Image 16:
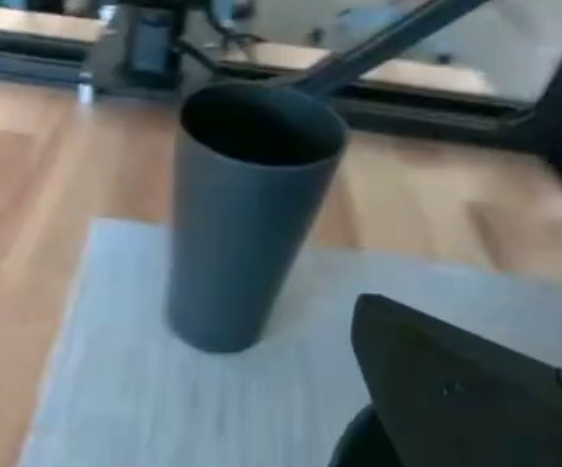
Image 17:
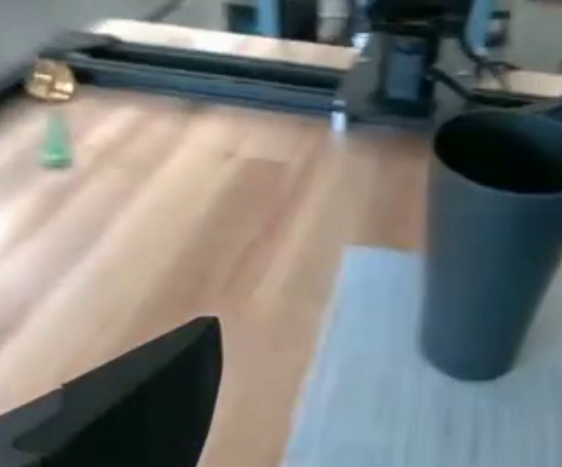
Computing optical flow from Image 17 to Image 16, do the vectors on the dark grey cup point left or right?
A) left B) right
A
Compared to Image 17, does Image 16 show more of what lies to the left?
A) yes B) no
B
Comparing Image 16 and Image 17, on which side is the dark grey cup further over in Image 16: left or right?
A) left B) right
A
